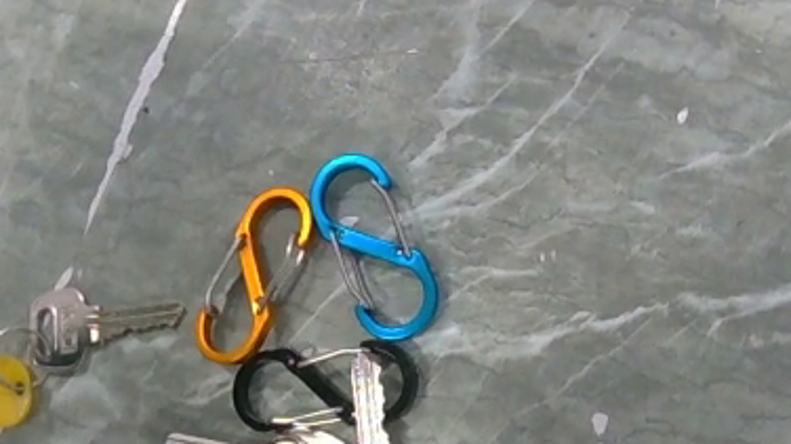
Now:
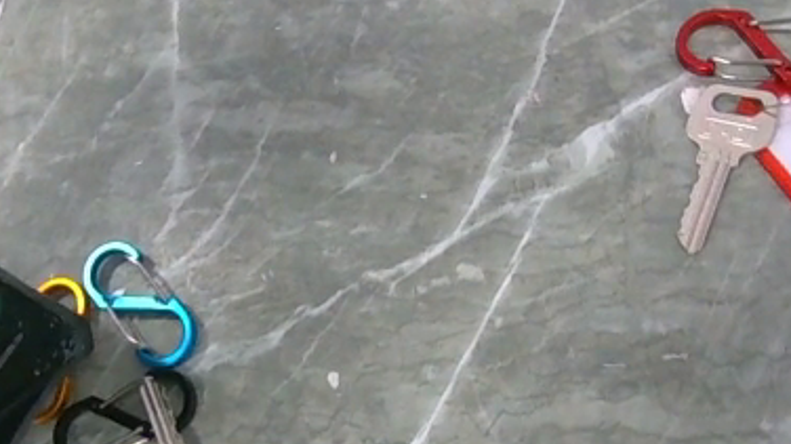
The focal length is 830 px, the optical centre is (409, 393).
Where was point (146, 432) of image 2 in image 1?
[345, 414]
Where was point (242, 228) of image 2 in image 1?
[531, 181]
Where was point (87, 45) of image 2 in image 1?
out of view
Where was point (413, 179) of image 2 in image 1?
[790, 181]
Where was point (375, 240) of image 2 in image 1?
[710, 253]
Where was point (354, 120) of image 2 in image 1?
[728, 70]
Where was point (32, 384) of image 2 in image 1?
moved
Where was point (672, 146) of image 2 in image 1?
out of view
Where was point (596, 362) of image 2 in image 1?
out of view
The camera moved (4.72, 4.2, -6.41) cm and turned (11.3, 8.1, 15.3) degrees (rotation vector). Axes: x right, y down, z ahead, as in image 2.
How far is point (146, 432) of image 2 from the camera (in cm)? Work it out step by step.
In image 1: (345, 414)
Lens distortion: small
Corrected for the turn = (345, 414) rotated by (-11.3, -8.1, -15.3) degrees = (253, 615)
Parallax in y = 615 − 432 = 183 px
Pixels from centre = 615 − 393 = 222 px
Depth = (focal length × move down − pixels from centre × move ahead) / parallax = (830 × 4.2 − 222 × (-6.41)) / 183 = (3486 − (-1423.02)) / 183 = 4909.02 / 183 = 26.8 cm
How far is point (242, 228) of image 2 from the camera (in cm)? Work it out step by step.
In image 1: (531, 181)
Lens distortion: small
Corrected for the turn = (531, 181) rotated by (-11.3, -8.1, -15.3) degrees = (375, 340)
Parallax in x = 375 − 242 = 133 px
Pixels from centre = 375 − 409 = -34 px
Depth = (focal length × move right − pixels from centre × move ahead) / parallax = (830 × 4.72 − (-34) × (-6.41)) / 133 = (3917.6 − 217.94) / 133 = 3699.66 / 133 = 27.8 cm
